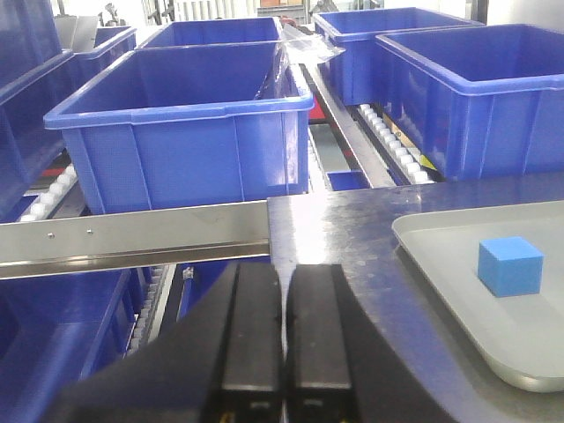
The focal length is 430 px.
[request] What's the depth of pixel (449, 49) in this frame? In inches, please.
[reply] roughly 39.1 in
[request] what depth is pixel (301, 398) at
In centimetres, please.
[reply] roughly 7.4 cm
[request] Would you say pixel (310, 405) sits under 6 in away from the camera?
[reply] yes
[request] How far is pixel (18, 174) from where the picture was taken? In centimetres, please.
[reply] roughly 73.0 cm
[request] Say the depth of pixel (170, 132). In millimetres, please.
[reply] roughly 582 mm
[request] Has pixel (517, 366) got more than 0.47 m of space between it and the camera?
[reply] no
